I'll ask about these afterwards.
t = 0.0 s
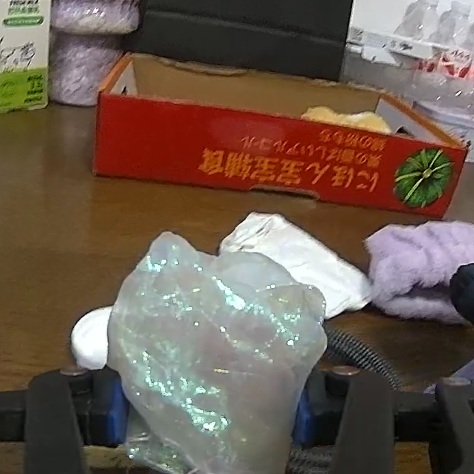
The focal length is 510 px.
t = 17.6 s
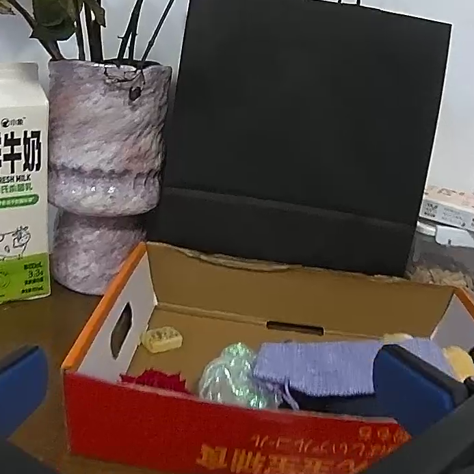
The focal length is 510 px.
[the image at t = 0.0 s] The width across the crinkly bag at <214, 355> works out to 4.8 cm.
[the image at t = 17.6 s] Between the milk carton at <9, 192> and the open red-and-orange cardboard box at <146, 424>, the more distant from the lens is the milk carton.
